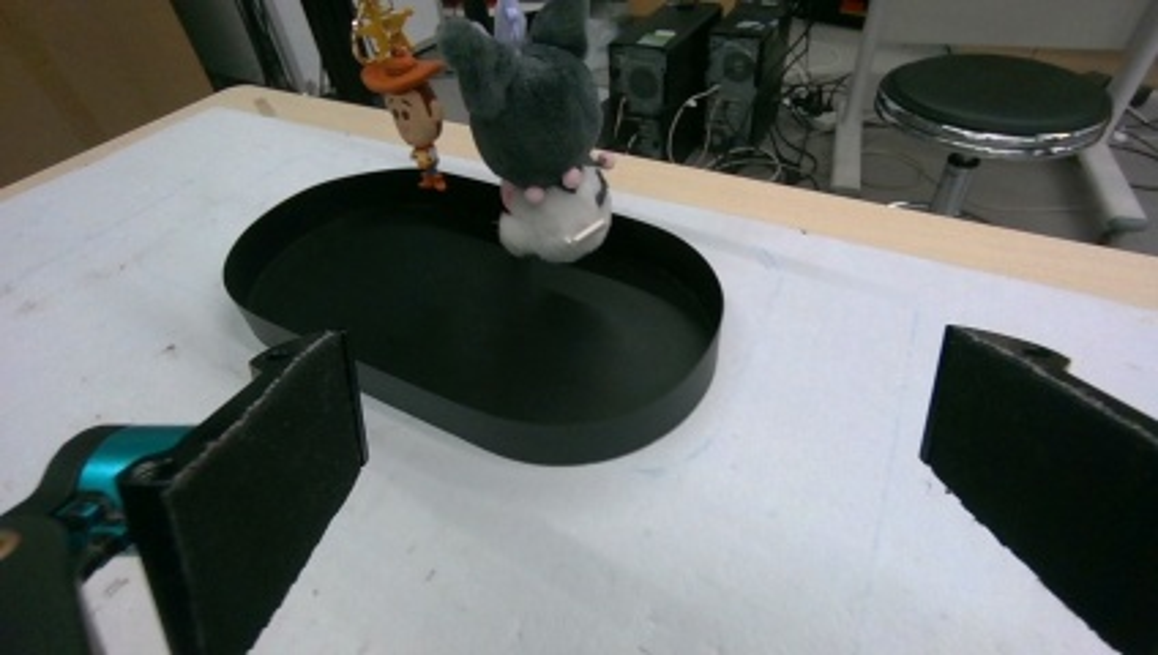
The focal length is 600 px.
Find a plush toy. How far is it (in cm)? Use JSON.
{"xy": [525, 80], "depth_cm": 26.1}
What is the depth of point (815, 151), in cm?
173.5
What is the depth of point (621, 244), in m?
0.353
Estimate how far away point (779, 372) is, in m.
0.290
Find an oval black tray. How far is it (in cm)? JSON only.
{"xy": [547, 358], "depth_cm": 30.6}
